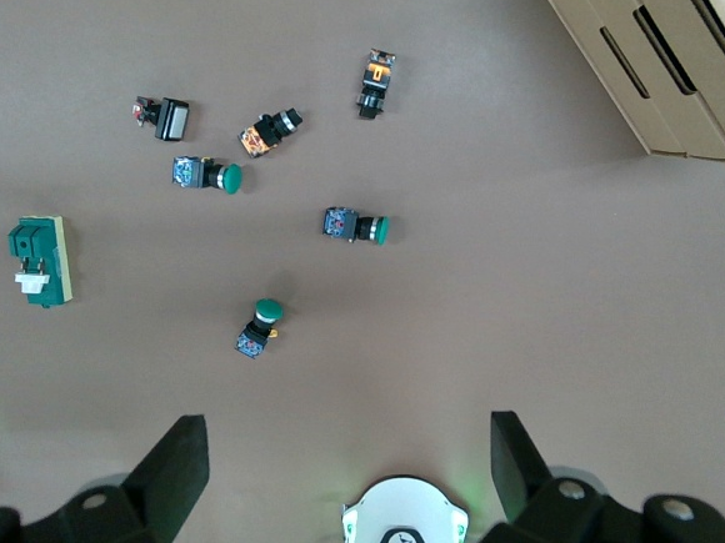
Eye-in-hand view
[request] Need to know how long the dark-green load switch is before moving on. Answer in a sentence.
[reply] I'd say 12.4 cm.
